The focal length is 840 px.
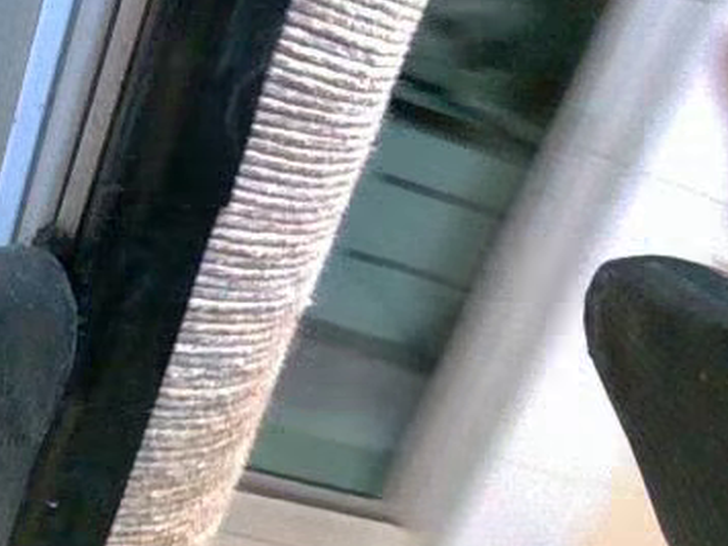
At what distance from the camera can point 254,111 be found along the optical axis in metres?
0.088

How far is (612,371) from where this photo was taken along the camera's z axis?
0.338 feet

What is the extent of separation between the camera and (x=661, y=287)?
9.1cm

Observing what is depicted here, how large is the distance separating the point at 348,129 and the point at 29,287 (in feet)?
0.131

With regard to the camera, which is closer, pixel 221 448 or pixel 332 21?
pixel 332 21

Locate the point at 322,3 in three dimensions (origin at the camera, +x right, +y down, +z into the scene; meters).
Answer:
(-0.004, -0.028, 0.086)

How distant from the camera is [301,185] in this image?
9.7 centimetres

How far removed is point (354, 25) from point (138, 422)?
0.054m

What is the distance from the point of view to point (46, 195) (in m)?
0.093

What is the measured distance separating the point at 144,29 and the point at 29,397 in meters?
0.041

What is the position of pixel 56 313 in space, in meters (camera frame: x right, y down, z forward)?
(-0.034, 0.005, 0.088)

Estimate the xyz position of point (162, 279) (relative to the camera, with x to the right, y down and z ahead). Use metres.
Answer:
(-0.023, 0.001, 0.095)

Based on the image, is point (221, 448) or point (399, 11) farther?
point (221, 448)

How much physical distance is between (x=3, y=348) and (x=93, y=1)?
0.125 feet

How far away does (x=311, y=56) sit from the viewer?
0.089 m

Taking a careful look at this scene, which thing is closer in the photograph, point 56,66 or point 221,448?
point 56,66

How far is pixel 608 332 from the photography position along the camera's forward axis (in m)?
0.102

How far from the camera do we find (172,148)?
0.289ft

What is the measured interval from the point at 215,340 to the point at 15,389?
2.7 cm

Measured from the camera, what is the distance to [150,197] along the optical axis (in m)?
0.090

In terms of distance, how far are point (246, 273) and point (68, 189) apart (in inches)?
0.91
